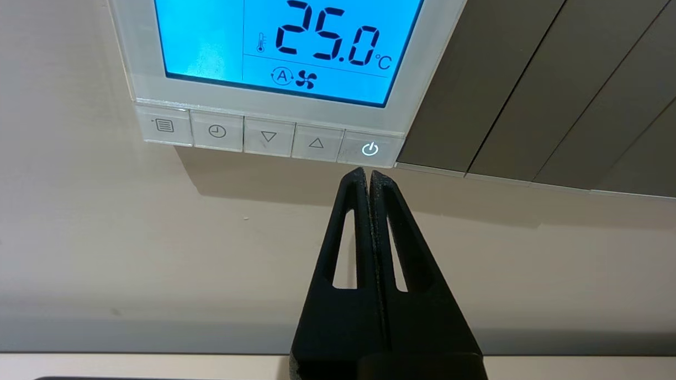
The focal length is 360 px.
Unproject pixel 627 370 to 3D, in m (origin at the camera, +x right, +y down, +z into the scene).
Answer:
(0.242, 0.151, 0.295)

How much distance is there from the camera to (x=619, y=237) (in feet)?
0.692

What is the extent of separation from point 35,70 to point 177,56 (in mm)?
58

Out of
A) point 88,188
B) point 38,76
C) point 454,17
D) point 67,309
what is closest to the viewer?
point 454,17

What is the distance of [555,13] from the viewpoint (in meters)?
0.100

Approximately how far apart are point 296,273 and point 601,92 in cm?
17.2

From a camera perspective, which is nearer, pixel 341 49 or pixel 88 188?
pixel 341 49

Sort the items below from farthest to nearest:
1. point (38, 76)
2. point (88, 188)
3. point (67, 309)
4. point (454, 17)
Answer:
point (67, 309)
point (88, 188)
point (38, 76)
point (454, 17)

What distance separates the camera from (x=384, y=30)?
0.097 metres

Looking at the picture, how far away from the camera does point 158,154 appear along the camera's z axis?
145 millimetres

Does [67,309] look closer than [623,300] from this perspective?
Yes

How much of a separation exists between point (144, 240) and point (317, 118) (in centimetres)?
12.8

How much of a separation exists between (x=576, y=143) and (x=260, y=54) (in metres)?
0.116

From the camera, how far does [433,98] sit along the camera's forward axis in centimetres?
11.6

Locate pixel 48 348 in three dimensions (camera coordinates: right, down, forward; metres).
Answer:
(-0.223, 0.122, 0.273)

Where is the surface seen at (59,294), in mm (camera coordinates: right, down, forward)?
(-174, 65, 222)

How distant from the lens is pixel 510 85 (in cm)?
11.5

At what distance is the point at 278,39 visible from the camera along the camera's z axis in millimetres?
97

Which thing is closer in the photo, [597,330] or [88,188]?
[88,188]

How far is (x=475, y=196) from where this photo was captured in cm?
17.5

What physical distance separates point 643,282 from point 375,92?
27.4cm

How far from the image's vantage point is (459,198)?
0.576 feet
